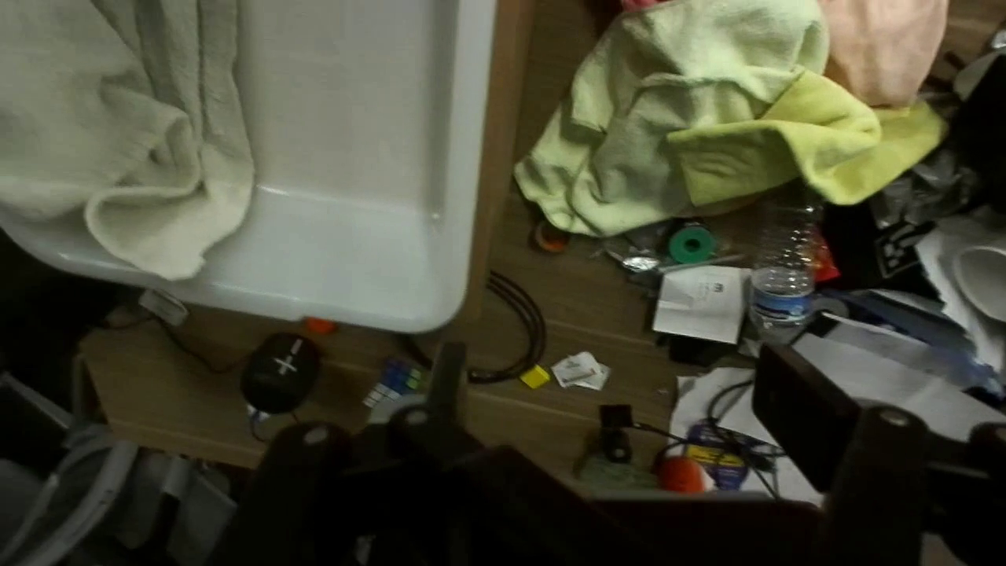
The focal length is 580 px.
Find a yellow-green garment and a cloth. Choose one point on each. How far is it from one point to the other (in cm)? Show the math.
Yellow-green garment: pixel (703, 116), depth ≈ 49.3 cm
Cloth: pixel (885, 32), depth ≈ 46.0 cm
Offset in the image plane ≈ 14.5 cm
Depth offset = 49.3 − 46.0 = 3.3 cm
Straight-line distance = √(offset in the image plane² + depth offset²) = √(14.5² + 3.3²) = 14.9 cm
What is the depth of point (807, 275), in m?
0.637
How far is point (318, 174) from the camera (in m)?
0.393
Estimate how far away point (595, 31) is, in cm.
55.1
